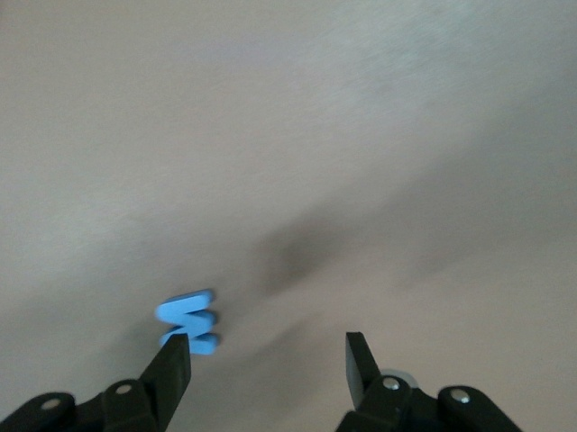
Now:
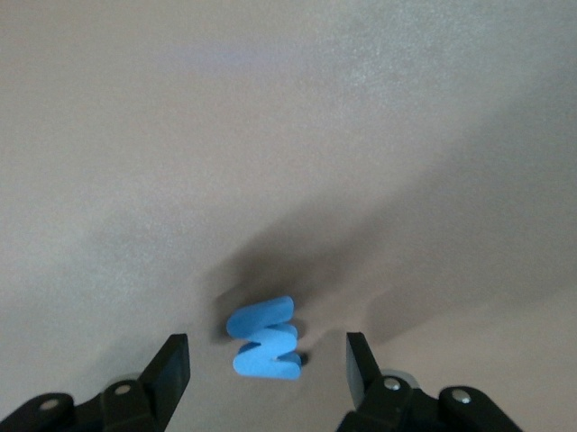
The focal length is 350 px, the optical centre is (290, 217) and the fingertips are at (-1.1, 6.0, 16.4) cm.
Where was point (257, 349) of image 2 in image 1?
[180, 331]
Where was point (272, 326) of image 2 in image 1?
[192, 313]
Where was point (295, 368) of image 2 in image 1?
[209, 345]
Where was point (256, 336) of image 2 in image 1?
[180, 320]
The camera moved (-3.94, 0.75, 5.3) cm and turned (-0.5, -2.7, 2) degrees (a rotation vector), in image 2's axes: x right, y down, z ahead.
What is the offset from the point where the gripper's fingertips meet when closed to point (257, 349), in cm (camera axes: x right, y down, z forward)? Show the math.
Match in image 1: (180, 331)
Lens distortion: small
Corrected for the turn = (180, 331) rotated by (0.5, 2.7, -2) degrees = (202, 330)
Disparity in x = 202 - 257 = -55 px
Pixels from centre = 202 - 290 = -88 px
Depth = (focal length · move right - pixels from centre · move ahead) / disparity = (350 · (-3.94) - (-88) · 5.3) / (-55) = (-1379 - (-466.4)) / (-55) = -912.6 / (-55) = 16.6 cm
Right of the camera = (x - centre x) · depth / focal length = (257 - 290) · 16.6 / 350 = -1.6 cm
Down from the camera = (y - centre y) · depth / focal length = (349 - 217) · 16.6 / 350 = 6.3 cm
From the fingertips = (right, down, depth) - fingertips = (-1.6, 6.3, 16.6) - (-1.1, 6.0, 16.4) = (-0.5, 0.3, 0.2) cm
Is that point where the fingertips would close? yes
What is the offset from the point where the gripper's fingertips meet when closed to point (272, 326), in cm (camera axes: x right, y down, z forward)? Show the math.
Match in image 1: (192, 313)
Lens distortion: small
Corrected for the turn = (192, 313) rotated by (0.5, 2.7, -2) degrees = (213, 312)
Disparity in x = 213 - 272 = -59 px
Pixels from centre = 213 - 290 = -77 px
Depth = (focal length · move right - pixels from centre · move ahead) / disparity = (350 · (-3.94) - (-77) · 5.3) / (-59) = (-1379 - (-408.1)) / (-59) = -970.9 / (-59) = 16.5 cm
Right of the camera = (x - centre x) · depth / focal length = (272 - 290) · 16.5 / 350 = -0.8 cm
Down from the camera = (y - centre y) · depth / focal length = (326 - 217) · 16.5 / 350 = 5.1 cm
From the fingertips = (right, down, depth) - fingertips = (-0.8, 5.1, 16.5) - (-1.1, 6.0, 16.4) = (0.3, -0.9, 0.1) cm
Is that point where the fingertips would close? yes
